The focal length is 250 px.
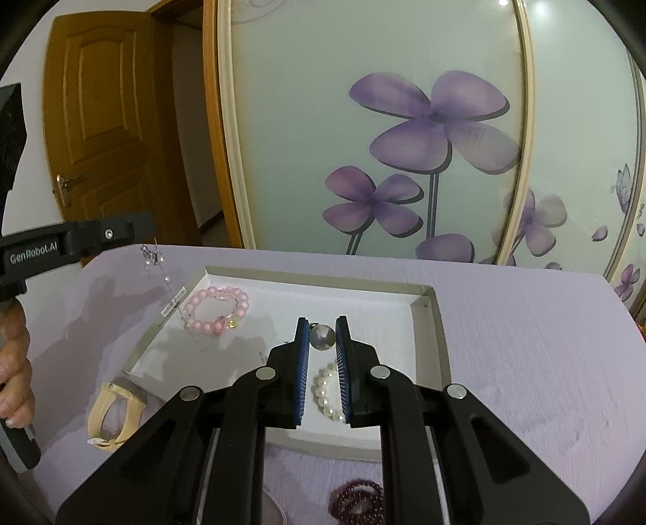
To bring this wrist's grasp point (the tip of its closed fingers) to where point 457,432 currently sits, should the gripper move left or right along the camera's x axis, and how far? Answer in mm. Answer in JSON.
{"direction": "right", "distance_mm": 35}

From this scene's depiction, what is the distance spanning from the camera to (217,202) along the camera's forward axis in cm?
225.2

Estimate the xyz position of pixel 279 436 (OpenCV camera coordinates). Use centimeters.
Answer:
(-3.4, 13.6, 15.8)

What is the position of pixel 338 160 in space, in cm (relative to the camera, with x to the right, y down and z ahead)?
(3.9, -26.2, 60.7)

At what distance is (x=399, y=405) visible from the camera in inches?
2.40

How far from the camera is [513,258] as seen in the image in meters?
0.683

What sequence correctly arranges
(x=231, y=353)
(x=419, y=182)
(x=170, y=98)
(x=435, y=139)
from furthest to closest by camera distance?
1. (x=170, y=98)
2. (x=419, y=182)
3. (x=435, y=139)
4. (x=231, y=353)

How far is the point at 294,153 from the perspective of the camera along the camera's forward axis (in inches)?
24.22

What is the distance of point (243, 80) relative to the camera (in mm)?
509

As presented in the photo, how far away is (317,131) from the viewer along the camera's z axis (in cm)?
57.0

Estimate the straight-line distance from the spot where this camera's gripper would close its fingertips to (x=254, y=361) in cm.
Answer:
12.8

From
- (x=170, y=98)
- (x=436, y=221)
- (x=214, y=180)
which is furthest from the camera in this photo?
(x=214, y=180)

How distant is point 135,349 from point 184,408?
21.4cm

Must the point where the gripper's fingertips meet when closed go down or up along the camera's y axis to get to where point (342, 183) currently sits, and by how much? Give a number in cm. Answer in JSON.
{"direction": "up", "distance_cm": 24.4}

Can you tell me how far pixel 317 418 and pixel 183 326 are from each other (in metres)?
0.187

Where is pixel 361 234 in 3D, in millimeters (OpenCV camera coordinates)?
(113, -79, 717)

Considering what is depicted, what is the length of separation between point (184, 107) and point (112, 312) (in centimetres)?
190.7

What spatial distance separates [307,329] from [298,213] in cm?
63.1

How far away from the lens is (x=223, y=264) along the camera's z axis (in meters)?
0.368

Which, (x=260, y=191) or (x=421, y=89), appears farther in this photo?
(x=260, y=191)

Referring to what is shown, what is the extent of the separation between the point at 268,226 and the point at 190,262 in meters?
0.401

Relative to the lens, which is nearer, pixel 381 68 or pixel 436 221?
pixel 381 68

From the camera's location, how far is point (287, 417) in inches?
2.54

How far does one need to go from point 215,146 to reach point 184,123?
141.0 centimetres

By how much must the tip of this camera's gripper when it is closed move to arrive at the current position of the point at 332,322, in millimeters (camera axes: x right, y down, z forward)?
(9, 28, 129)

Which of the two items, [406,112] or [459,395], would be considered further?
[406,112]

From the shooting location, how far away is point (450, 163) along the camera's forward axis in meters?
0.548
